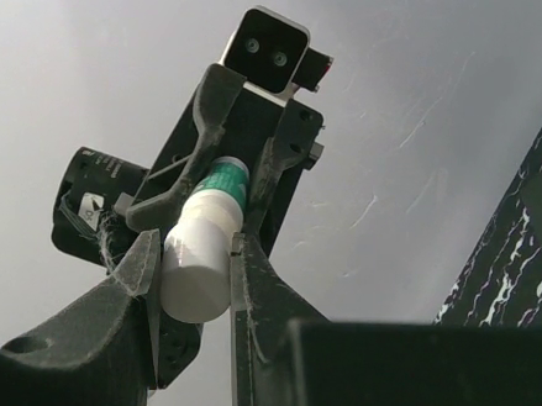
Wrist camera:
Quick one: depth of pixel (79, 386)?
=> 1.8 in
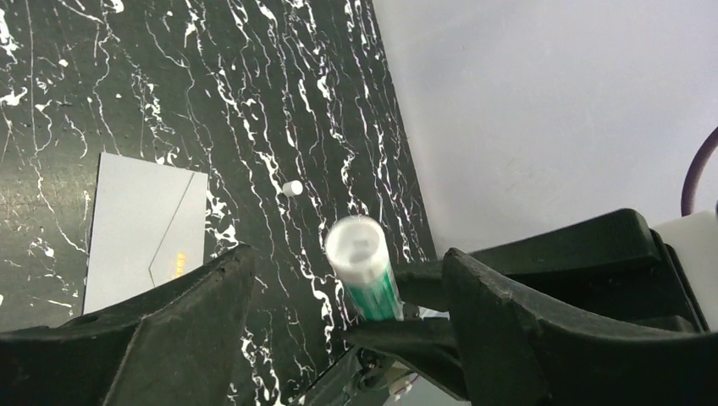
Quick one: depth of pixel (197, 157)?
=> 16.7 in
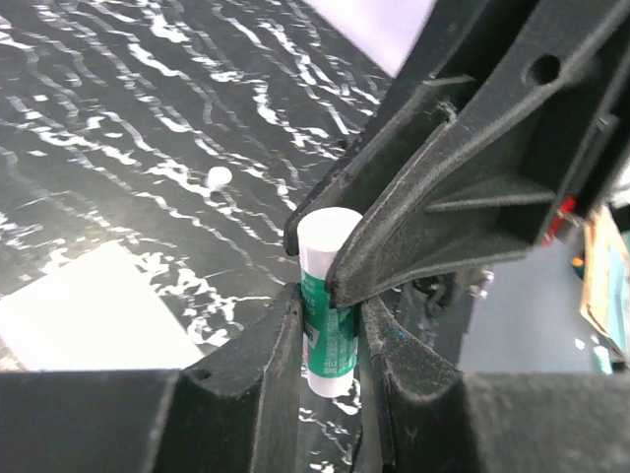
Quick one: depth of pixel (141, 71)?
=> 18.9 in
